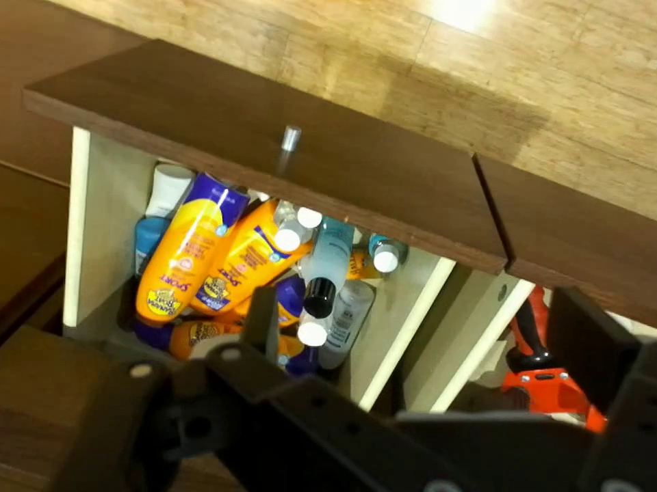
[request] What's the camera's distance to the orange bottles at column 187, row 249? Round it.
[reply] Close to 50 cm.
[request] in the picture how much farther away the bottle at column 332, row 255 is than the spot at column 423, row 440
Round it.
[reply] 38 cm behind.
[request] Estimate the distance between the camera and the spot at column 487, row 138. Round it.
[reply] It's 122 cm away.
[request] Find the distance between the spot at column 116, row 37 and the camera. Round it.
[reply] It's 113 cm away.
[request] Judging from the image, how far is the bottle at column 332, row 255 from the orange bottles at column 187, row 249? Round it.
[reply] approx 15 cm
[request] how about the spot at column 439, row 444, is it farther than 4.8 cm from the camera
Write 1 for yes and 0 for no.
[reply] 1
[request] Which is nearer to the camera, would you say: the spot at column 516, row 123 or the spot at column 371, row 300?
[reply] Looks like the spot at column 371, row 300.
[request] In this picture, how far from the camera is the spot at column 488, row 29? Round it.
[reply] It's 110 cm away.
